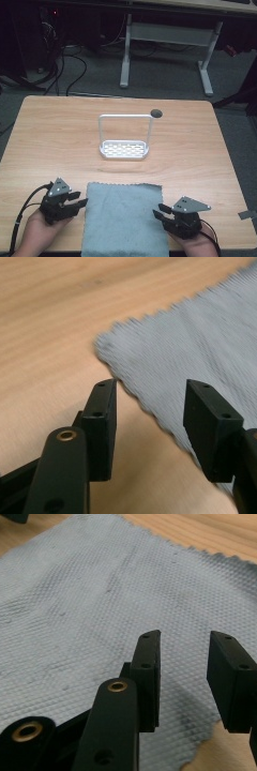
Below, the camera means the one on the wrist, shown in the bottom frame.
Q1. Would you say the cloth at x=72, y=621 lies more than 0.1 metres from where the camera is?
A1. yes

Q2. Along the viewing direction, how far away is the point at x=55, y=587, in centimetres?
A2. Somewhere near 19.7 centimetres.

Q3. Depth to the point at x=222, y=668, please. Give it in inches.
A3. Roughly 3.2 inches.

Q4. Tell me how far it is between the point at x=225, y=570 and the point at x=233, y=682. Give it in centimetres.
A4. About 12.2 centimetres, straight-line.

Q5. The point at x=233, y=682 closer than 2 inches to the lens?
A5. no

